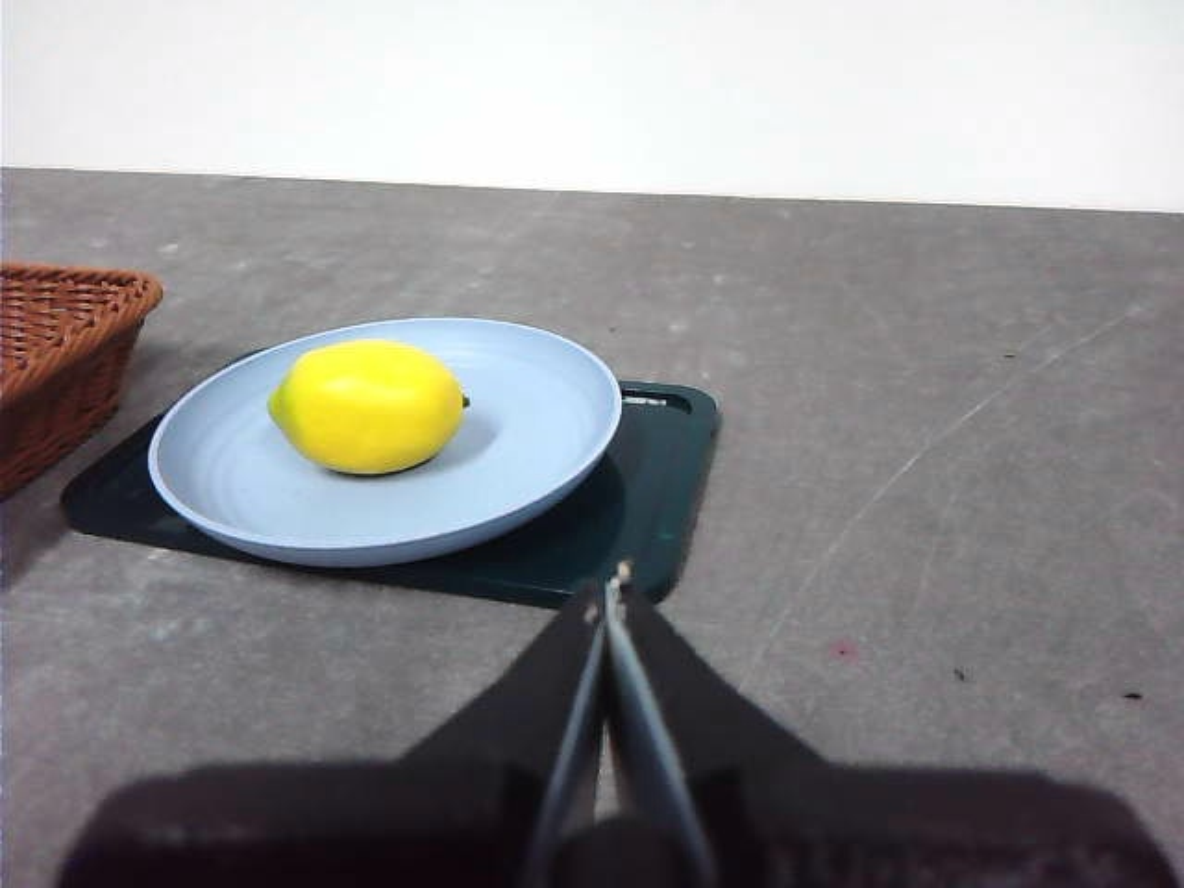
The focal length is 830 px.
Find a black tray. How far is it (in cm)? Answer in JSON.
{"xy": [657, 493], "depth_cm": 35.5}
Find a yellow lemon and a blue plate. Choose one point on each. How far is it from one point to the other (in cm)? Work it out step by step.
Yellow lemon: pixel (369, 406), depth ≈ 33.4 cm
Blue plate: pixel (537, 417), depth ≈ 39.5 cm
Gap across the image ≈ 6.2 cm
Depth gap = 39.5 - 33.4 = 6.1 cm
Straight-line distance = √(gap across the image² + depth gap²) = √(6.2² + 6.1²) = 8.7 cm
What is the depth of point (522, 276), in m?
0.583
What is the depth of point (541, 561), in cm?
32.0
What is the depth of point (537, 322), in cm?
51.8
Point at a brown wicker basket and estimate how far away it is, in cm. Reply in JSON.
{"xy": [58, 354], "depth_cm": 35.3}
